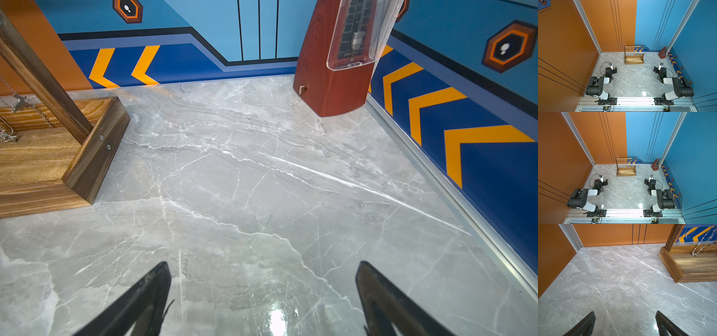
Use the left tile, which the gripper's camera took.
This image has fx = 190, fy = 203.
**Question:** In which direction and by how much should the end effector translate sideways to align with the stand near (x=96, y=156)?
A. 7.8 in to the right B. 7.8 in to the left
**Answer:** B.

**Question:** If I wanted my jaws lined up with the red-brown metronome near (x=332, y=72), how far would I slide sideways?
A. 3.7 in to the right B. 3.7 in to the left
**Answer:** A.

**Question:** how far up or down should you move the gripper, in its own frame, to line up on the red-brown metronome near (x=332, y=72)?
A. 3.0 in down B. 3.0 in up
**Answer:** B.

